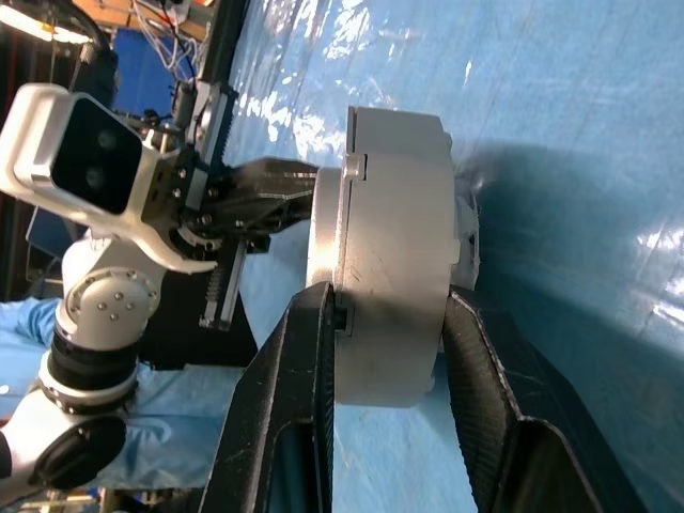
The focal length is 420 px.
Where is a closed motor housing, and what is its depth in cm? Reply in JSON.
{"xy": [397, 278], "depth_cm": 8.9}
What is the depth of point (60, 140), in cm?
15.0
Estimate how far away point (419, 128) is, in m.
0.11
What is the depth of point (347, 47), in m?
0.26
